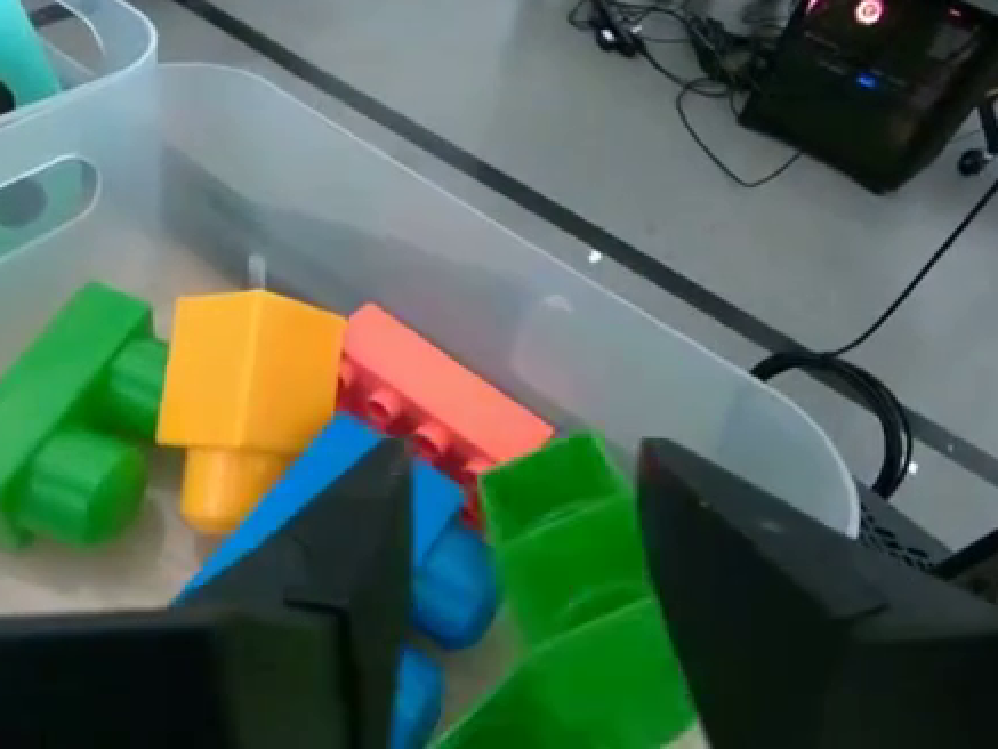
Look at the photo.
How much lateral travel brings the tool tip in line with the green brick located at (585, 588), in centimetres?

right by 1.2 cm

gripper to the bin located at (441, 254): go left or go right?

left

Is the bin located at (441, 254) still farther away than 4 cm along the line the tool tip is pointing? Yes or no?

yes

How far is the green brick located at (585, 588) from the tool's pointing line, up or down, in the wrist camera image, in centimetres?

down by 3.4 cm

If I want the jaws centered on the bin located at (441, 254) vertically in the wrist view, how far up or down do I go, in centimetres?

up by 1.1 cm

Depth to the green brick located at (585, 588), please. Give it in centimetres.

about 13.5 cm

